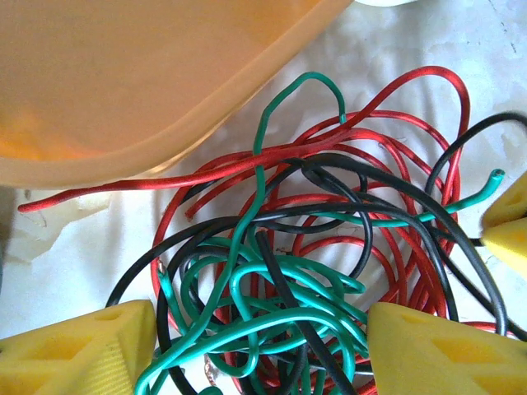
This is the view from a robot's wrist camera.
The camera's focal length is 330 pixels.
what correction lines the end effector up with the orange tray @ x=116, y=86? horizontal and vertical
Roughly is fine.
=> left: 61 mm / up: 55 mm
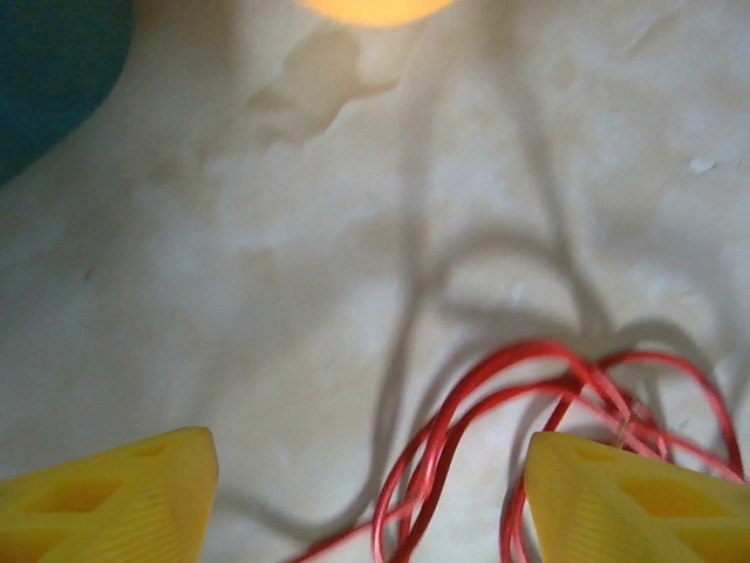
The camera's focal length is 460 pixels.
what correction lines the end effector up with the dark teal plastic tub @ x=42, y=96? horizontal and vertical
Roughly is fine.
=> left: 90 mm / up: 64 mm
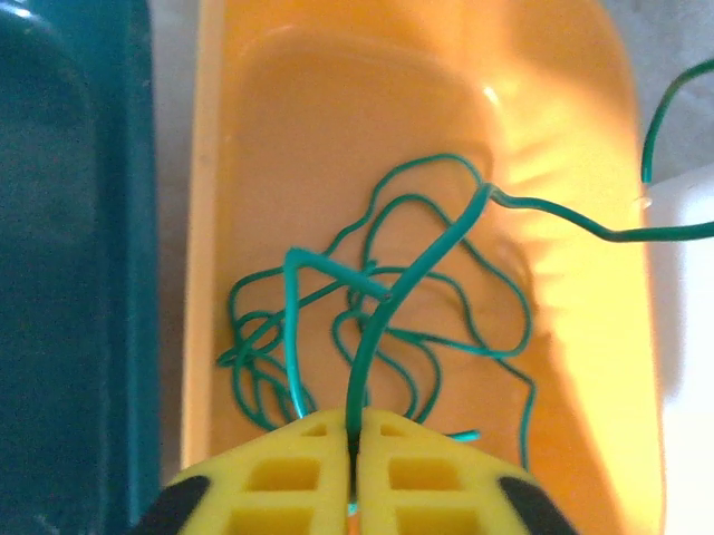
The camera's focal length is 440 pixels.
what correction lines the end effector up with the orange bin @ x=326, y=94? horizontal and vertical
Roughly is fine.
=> left: 12 mm / up: 58 mm
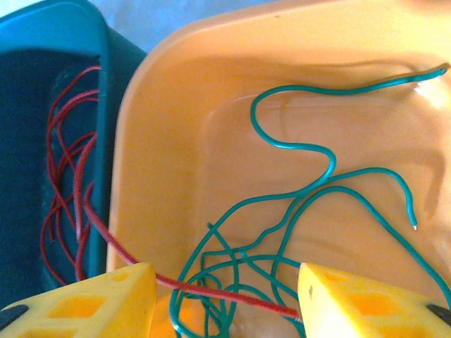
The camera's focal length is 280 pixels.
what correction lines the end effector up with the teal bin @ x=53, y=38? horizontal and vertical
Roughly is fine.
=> left: 127 mm / up: 73 mm
